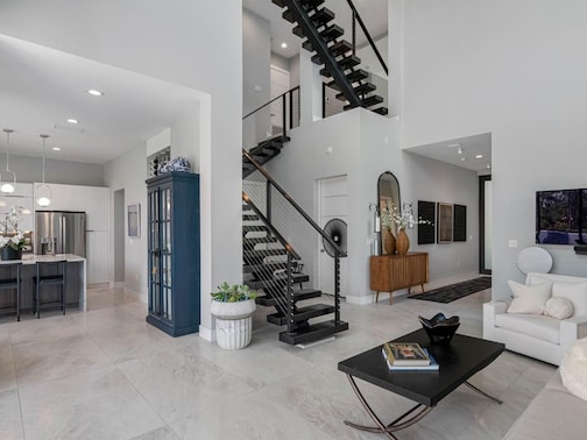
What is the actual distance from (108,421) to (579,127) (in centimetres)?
614

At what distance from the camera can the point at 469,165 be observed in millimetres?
8603

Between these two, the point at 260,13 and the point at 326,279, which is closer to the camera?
the point at 326,279

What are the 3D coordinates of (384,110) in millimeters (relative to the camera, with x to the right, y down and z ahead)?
(1895, -2255, 7054)

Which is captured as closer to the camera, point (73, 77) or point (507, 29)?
point (73, 77)

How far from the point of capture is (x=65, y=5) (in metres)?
3.38

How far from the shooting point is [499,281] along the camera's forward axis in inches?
206

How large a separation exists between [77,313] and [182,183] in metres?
3.11

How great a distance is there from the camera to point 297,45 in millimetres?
10115

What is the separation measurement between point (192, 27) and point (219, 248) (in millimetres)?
2590

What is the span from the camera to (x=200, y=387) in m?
3.02

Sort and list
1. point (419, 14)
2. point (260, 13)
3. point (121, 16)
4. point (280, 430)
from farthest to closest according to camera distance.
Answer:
point (260, 13) → point (419, 14) → point (121, 16) → point (280, 430)

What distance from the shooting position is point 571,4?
453 cm

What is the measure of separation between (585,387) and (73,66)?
15.7ft

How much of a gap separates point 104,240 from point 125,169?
71.9 inches

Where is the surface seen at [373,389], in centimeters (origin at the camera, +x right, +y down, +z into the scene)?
(66, 139, 281)

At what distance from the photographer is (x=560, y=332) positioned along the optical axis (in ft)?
10.1

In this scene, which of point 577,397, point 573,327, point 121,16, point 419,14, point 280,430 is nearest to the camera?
point 577,397

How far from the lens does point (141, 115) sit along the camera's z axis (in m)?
5.12

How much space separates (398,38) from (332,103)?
2.37 meters

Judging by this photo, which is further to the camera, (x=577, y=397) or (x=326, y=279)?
(x=326, y=279)

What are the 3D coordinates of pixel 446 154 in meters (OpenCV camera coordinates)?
(3.27, -1.39, 7.18)

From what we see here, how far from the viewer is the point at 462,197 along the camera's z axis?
889cm
